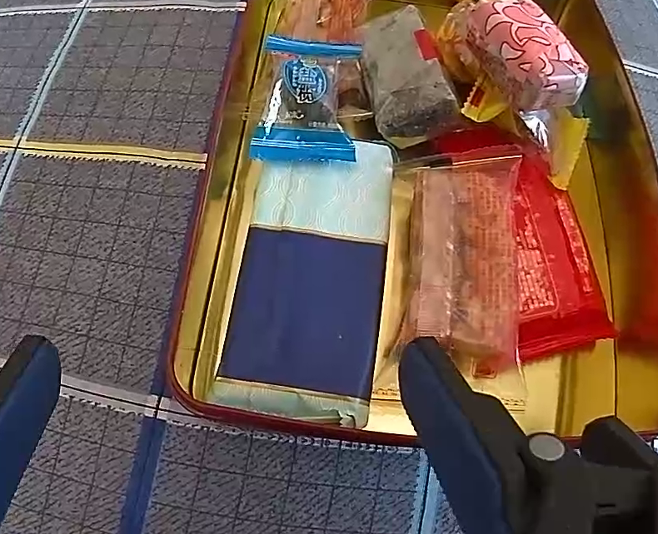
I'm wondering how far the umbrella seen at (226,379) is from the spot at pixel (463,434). not in frame
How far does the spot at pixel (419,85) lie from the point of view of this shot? 20.3 cm
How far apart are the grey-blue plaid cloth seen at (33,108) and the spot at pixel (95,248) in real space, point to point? 9.8 cm
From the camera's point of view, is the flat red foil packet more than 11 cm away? yes
